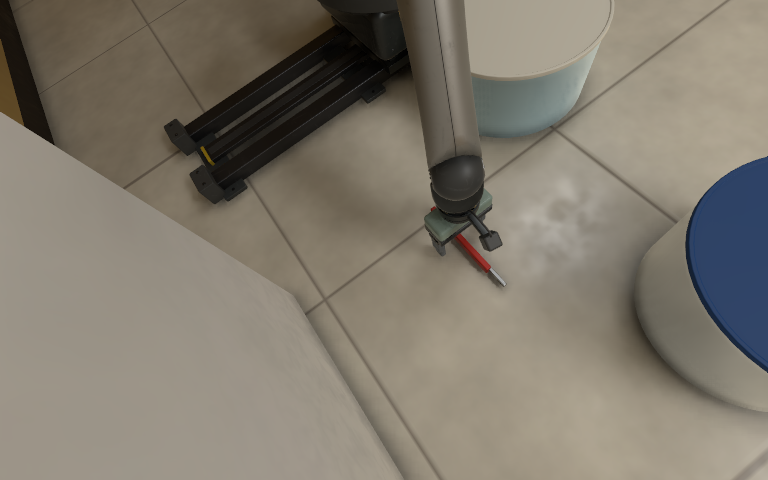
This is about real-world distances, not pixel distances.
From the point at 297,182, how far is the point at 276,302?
0.356 meters

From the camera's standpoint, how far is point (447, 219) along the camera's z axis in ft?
1.989

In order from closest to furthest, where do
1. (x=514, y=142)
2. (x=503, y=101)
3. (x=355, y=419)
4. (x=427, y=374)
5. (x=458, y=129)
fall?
(x=458, y=129)
(x=355, y=419)
(x=427, y=374)
(x=503, y=101)
(x=514, y=142)

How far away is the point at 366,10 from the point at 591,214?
59.7cm

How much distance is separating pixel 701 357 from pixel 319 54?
3.351ft

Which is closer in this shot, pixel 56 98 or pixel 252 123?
pixel 252 123

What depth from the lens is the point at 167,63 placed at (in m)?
1.171

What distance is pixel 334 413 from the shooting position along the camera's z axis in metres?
0.519

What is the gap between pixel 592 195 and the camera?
73.6 cm

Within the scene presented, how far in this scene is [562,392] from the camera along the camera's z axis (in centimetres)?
61.6

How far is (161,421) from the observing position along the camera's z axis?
0.746 ft

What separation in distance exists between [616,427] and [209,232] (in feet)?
2.878

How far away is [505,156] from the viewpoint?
0.808m

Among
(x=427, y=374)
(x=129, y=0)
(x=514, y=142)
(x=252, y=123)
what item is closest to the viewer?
(x=427, y=374)

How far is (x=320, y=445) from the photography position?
0.409m

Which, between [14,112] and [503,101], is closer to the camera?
[503,101]

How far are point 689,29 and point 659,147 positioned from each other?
32.9 centimetres

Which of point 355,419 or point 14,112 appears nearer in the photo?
point 355,419

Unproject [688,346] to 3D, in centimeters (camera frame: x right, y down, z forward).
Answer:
(42.2, 14.7, 52.5)

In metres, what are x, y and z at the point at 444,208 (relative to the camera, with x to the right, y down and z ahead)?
(0.091, -0.047, 0.571)

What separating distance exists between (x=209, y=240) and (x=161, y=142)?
37.4 cm

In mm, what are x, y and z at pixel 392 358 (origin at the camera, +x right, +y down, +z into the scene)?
(15, 216, 690)

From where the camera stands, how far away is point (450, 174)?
49.4 centimetres
